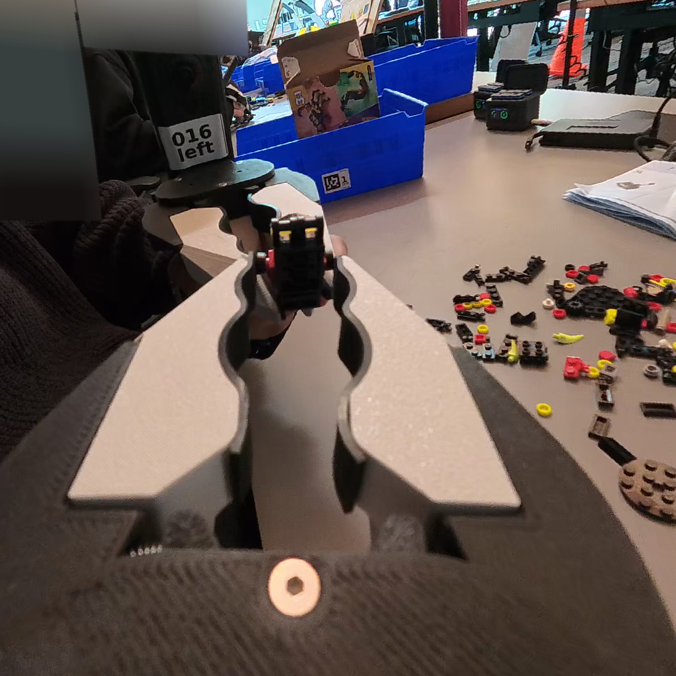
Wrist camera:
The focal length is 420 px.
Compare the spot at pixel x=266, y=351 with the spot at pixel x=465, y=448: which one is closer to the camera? spot at pixel x=465, y=448
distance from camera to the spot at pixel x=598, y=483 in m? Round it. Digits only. 0.25
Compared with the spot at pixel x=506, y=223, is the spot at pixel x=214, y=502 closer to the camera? yes
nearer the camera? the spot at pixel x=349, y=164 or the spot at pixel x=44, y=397 spot at pixel x=44, y=397
